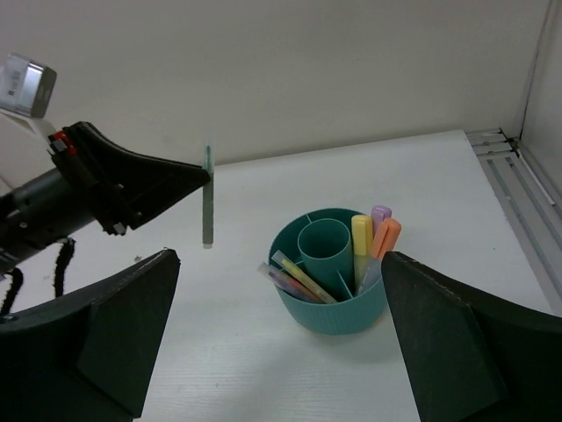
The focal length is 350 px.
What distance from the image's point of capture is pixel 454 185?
1.851ft

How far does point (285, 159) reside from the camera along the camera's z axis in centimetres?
73.8

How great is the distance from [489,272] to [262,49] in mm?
491

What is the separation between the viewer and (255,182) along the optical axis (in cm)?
71.0

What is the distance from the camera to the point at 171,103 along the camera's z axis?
692mm

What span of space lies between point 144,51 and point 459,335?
2.245ft

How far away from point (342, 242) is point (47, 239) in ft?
1.004

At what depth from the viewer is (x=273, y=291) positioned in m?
0.509

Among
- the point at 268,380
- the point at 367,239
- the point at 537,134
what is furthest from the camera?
the point at 537,134

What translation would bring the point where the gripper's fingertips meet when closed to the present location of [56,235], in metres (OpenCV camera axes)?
(-0.188, 0.001, 0.142)

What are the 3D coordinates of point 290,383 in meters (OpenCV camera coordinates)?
(0.015, 0.207, 0.409)

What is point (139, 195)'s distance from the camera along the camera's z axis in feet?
1.002

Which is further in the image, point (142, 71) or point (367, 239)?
point (142, 71)

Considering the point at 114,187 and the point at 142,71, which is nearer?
the point at 114,187

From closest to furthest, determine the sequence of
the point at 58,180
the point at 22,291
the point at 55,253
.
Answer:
the point at 58,180, the point at 22,291, the point at 55,253

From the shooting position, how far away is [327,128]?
2.293 feet

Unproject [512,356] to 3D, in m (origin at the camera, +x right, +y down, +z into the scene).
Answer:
(0.045, 0.028, 0.065)

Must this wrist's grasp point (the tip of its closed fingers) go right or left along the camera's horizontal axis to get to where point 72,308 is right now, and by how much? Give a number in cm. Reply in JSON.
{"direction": "left", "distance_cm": 5.0}

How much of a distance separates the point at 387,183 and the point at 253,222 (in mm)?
248

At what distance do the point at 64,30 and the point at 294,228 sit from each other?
21.43 inches

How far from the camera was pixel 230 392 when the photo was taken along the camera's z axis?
42.0 centimetres

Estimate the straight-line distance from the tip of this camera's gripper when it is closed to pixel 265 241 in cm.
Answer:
43.9

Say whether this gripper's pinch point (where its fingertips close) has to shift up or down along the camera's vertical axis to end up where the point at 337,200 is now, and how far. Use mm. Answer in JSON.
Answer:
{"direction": "up", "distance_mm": 36}

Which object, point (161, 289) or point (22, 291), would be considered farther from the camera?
point (22, 291)

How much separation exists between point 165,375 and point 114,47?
558mm

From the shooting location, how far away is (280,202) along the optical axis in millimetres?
645

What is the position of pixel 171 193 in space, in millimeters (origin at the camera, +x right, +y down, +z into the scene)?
(-98, -14, 318)
